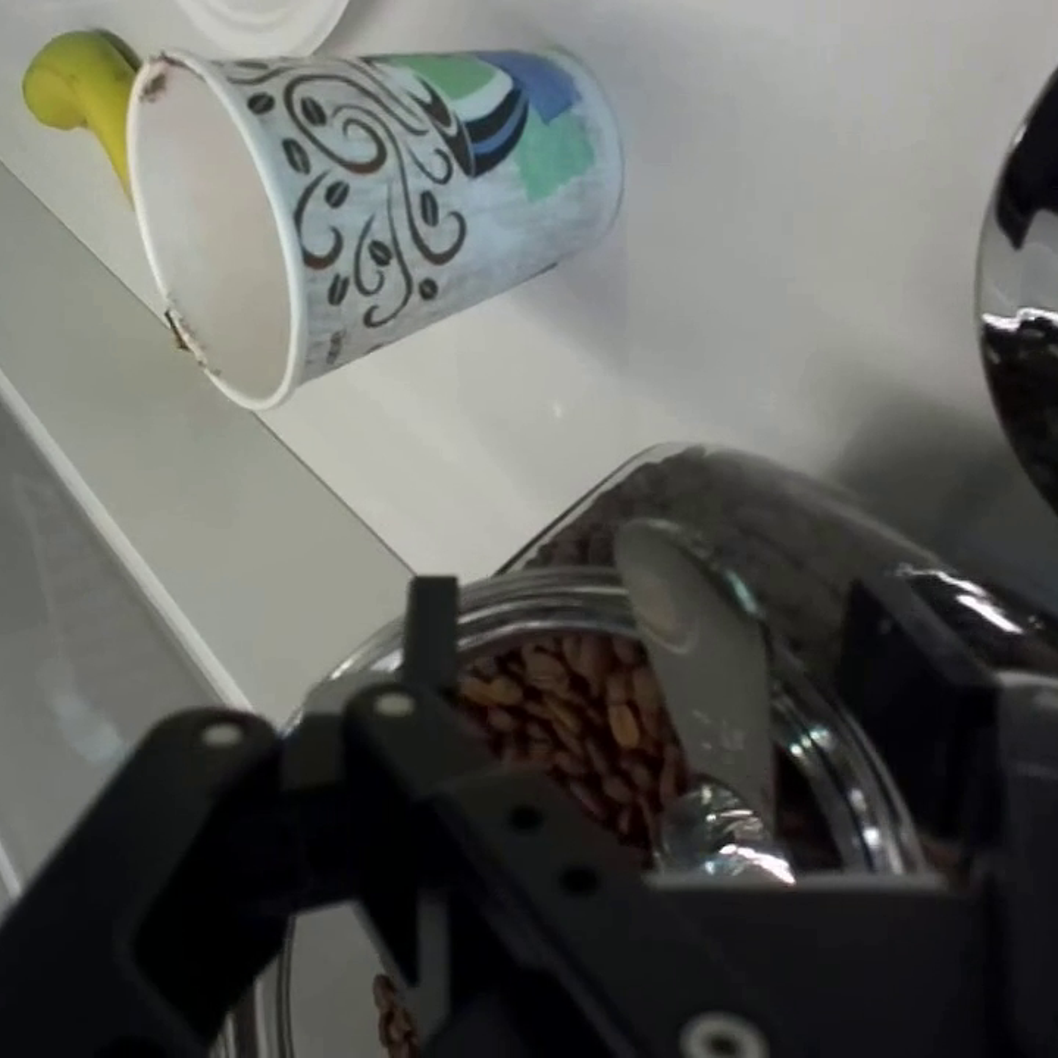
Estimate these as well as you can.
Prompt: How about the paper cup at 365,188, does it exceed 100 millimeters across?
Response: nope

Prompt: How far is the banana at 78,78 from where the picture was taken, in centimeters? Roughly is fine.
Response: about 54 centimeters

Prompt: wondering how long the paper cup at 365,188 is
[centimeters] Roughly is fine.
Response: about 13 centimeters

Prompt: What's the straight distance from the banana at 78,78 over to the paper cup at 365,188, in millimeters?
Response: about 367 millimeters

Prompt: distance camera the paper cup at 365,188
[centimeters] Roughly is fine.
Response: about 24 centimeters

